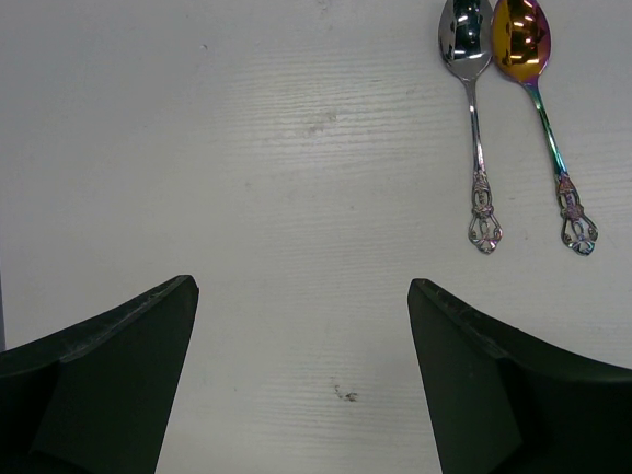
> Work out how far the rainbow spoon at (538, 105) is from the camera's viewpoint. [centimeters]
Roughly 26.2 centimeters.
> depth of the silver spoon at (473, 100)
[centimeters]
Roughly 27.0 centimeters.
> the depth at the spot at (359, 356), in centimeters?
Roughly 29.0 centimeters.
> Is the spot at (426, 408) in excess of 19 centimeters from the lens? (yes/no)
Yes.
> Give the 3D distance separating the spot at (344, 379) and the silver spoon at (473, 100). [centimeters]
Roughly 20.3 centimeters.
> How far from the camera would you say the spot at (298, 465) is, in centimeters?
Roughly 30.1 centimeters.
